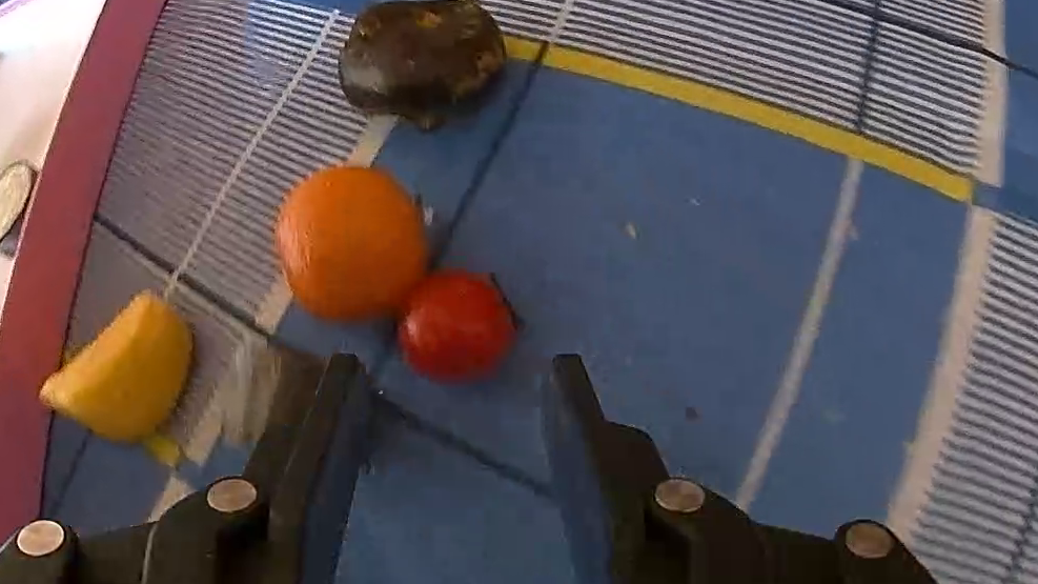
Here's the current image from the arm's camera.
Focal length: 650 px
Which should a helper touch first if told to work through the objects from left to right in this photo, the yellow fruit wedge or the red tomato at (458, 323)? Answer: the yellow fruit wedge
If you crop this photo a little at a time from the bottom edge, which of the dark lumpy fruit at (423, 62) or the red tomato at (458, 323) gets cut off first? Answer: the red tomato
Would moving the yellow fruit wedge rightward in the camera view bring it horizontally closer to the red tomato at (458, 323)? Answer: yes
